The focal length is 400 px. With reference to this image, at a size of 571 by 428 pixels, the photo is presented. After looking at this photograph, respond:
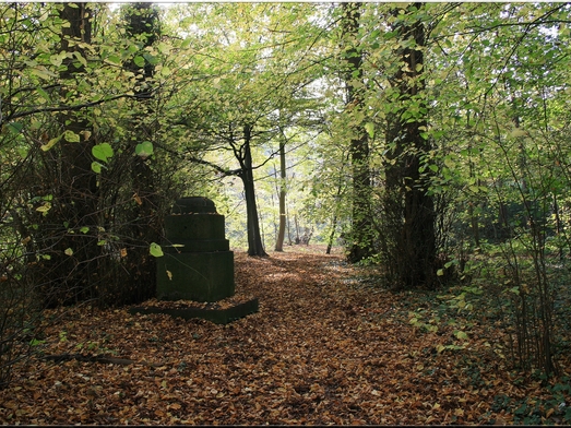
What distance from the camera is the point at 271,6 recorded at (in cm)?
949

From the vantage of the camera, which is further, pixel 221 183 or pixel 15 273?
pixel 221 183

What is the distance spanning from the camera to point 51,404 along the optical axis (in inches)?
128

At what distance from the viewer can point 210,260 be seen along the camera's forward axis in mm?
6399

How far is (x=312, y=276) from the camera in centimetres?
1042

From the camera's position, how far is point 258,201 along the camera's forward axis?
35.4 meters

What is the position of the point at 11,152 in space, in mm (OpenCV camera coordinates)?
(-2866, -645, 4138)

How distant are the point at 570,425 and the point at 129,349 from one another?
4.33m

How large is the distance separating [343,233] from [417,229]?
3721 millimetres

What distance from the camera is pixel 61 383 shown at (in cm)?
365

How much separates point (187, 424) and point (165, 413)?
263 millimetres

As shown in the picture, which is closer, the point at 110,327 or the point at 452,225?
the point at 110,327

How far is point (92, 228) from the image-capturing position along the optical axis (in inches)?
225

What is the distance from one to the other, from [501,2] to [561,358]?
3739mm

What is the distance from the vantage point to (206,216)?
6634 mm

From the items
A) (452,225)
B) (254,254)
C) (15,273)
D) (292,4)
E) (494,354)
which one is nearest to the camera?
(15,273)

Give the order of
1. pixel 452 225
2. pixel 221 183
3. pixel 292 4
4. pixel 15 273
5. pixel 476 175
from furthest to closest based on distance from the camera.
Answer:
pixel 221 183 → pixel 292 4 → pixel 452 225 → pixel 476 175 → pixel 15 273

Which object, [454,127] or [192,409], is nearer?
[192,409]

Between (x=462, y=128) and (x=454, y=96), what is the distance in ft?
2.65

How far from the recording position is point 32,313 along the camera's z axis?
422 centimetres

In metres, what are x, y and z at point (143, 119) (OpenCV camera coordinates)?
(-1.99, -1.32, 5.61)

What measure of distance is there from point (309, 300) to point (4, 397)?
536 cm

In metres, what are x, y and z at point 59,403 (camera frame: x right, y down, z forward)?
(-1.86, 1.56, 3.27)
